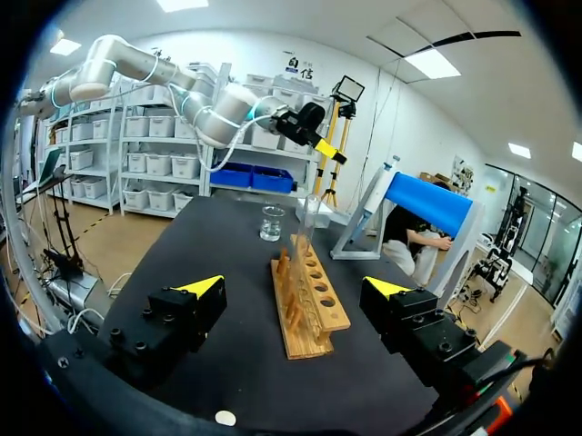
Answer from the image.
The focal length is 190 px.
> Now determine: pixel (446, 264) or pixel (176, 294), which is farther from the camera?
Pixel (446, 264)
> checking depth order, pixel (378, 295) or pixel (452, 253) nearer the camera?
Pixel (378, 295)
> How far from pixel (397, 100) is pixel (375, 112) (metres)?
0.567 meters
